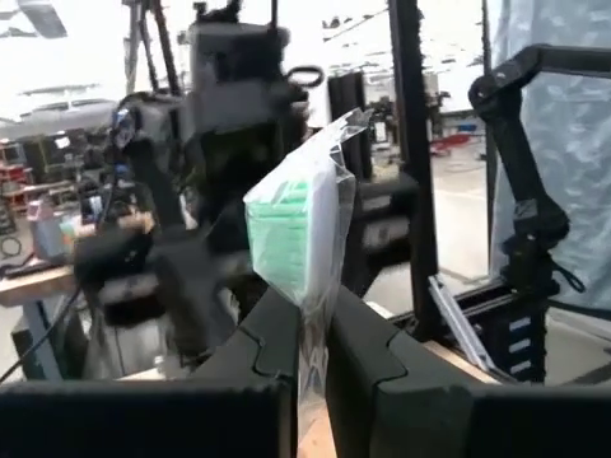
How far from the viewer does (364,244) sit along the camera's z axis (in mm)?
220

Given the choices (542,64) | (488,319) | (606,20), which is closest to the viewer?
(542,64)

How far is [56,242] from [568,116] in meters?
2.441

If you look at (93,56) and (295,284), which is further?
(93,56)

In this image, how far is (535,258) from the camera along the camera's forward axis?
2.582 feet

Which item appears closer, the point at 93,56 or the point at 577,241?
the point at 577,241

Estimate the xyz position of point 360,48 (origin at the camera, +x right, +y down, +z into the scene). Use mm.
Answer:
(658, -2180, 5061)

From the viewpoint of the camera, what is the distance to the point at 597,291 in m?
2.170

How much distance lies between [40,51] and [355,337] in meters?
5.862

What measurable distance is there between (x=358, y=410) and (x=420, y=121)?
1.975 ft

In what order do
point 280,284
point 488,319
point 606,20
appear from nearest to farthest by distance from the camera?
point 280,284 → point 488,319 → point 606,20

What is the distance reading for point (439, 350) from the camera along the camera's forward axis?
0.692 m

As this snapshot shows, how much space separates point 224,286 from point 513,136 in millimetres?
697

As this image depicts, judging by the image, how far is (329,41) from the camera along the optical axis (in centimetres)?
493.5

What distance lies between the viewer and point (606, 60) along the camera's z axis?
657mm

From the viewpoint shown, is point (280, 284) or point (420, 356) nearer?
point (420, 356)

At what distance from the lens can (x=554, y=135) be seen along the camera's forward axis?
2.141 metres

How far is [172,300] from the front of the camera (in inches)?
8.27

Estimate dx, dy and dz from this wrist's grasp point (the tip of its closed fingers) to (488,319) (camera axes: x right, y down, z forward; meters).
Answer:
(0.325, 0.144, 0.656)

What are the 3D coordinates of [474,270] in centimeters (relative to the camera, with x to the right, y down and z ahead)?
(134.5, 33.3, 342.3)

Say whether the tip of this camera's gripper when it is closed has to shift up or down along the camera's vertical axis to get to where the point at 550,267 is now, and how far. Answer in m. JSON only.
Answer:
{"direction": "down", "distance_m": 0.052}

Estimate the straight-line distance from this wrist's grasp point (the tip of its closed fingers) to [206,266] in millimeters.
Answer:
115

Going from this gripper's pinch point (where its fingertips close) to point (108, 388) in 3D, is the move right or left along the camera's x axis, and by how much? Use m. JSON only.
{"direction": "left", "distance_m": 0.018}

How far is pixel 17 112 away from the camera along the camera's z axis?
15.035 ft

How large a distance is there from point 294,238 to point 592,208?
2441 mm

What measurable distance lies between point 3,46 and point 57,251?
4.177m

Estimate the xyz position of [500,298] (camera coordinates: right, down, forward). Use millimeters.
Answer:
(361, 129, 795)
